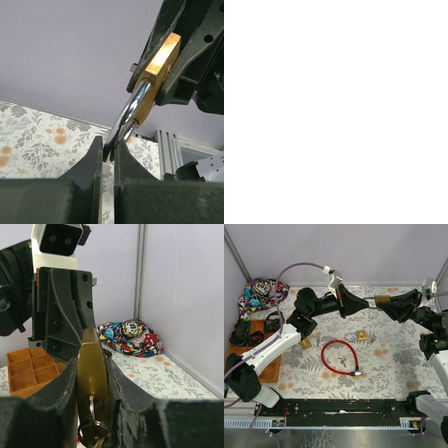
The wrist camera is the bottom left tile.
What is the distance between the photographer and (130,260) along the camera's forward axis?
2.997ft

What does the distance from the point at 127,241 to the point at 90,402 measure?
0.881 m

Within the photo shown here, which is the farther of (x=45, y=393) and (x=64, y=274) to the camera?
(x=64, y=274)

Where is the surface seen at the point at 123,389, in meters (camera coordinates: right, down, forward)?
(0.005, 0.024, 0.089)

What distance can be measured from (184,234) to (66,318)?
0.655 m

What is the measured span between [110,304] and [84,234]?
2.458ft

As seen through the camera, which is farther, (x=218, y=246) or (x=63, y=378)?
(x=218, y=246)

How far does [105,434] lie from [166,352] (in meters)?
0.836

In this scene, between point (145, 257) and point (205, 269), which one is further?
point (145, 257)

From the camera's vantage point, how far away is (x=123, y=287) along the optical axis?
37.91 inches

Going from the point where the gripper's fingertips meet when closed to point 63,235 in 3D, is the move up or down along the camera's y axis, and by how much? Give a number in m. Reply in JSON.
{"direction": "up", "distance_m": 0.128}

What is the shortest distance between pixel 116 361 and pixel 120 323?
209 millimetres

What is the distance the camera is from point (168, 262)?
31.04 inches

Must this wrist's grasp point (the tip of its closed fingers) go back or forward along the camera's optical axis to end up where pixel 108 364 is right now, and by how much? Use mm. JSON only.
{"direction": "back", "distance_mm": 21}

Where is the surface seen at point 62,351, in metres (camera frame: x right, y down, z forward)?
(-0.056, 0.018, 0.226)

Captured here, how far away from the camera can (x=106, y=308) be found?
975 mm

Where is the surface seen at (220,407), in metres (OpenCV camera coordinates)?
(0.018, 0.012, 0.035)

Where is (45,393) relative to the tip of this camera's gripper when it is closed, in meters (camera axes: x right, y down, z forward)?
(-0.014, 0.004, -0.067)

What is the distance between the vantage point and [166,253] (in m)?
0.788

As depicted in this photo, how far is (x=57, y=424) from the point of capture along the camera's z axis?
2.41 inches

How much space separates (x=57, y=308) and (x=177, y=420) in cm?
20.7

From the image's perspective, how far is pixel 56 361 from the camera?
781 millimetres

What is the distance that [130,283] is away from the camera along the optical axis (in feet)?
3.187

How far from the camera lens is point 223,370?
0.682 meters

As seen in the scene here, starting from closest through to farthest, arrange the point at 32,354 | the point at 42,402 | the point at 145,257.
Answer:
the point at 42,402 → the point at 32,354 → the point at 145,257

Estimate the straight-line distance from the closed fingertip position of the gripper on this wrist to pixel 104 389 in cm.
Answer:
4.6

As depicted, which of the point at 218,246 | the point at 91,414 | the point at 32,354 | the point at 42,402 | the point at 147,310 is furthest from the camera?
the point at 147,310
